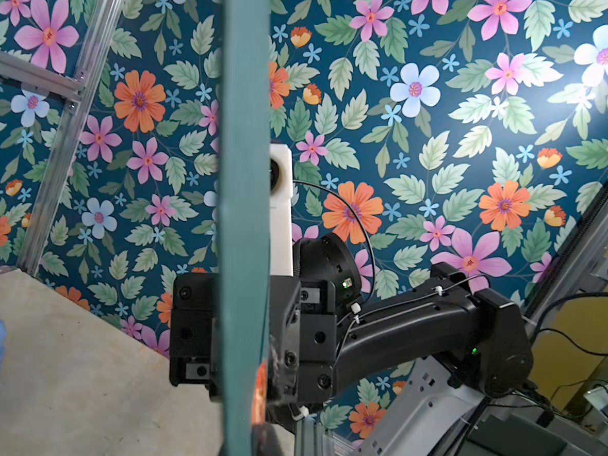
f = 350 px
1. Please report the distance between the lens and the spot at [480, 106].
Around 70.3 centimeters.
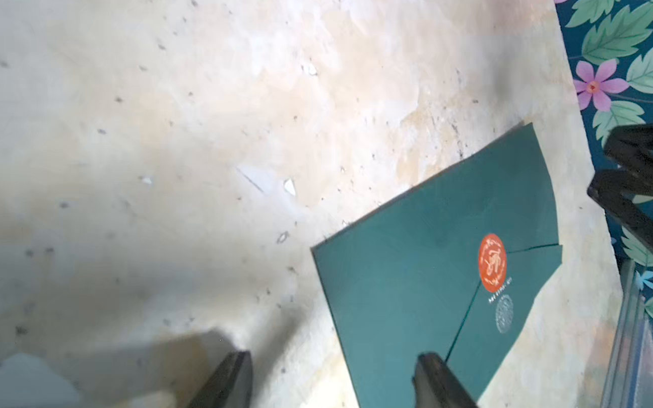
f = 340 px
2. Please report the distance between the lens and the spot at [116, 299].
Around 8.1 centimeters.
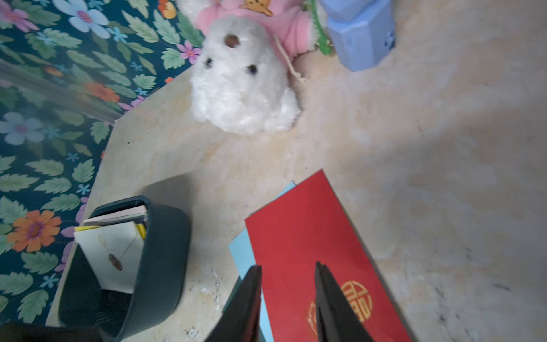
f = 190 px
3. Please report the distance between the lens and the spot at [276, 91].
Around 22.7 centimeters.
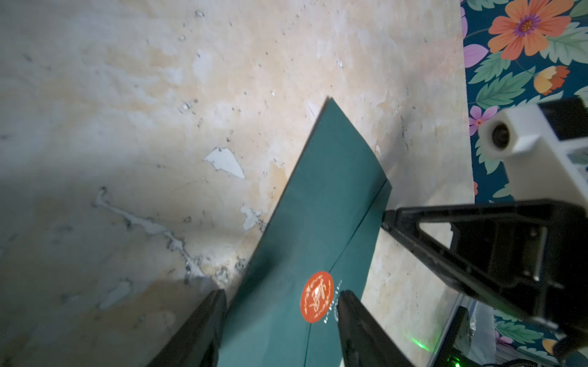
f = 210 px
4. Please report the distance between the lens and the spot at [88, 172].
Around 7.0 centimeters.
